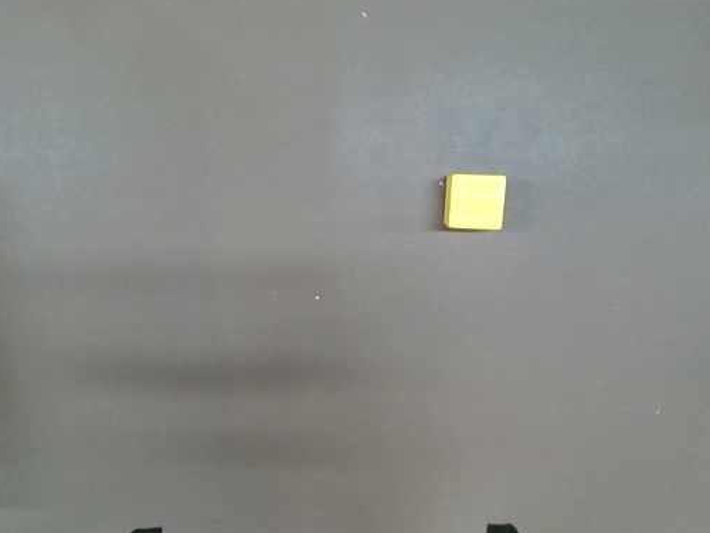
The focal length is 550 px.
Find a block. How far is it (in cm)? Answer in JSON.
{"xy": [476, 202], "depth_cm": 51.4}
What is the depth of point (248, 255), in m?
0.578
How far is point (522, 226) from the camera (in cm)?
55.8
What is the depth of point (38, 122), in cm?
55.2
